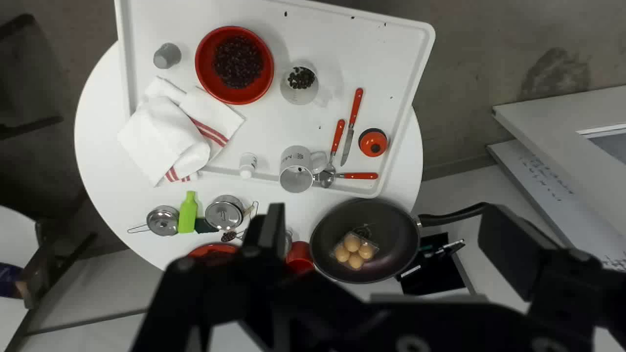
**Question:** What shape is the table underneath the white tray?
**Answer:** Round

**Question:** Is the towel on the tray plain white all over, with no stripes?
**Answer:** No, it has red stripes.

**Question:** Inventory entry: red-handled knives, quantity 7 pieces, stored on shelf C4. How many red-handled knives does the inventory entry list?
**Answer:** 7 pieces

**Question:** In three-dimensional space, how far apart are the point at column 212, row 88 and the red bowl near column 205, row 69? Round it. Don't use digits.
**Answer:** Four centimetres.

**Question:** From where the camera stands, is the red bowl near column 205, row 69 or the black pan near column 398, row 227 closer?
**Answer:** The red bowl.

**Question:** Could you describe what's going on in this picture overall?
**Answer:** The camera looks down on a white table with a white tray, both covered with kitchen items such as a bowl of dark beans, a striped towel, a mug and red-handled utensils. Beside the tray are small metal pots, a green bottle and a black pan with brown eggs in it. Dark, blurry gripper parts fill the bottom of the view.

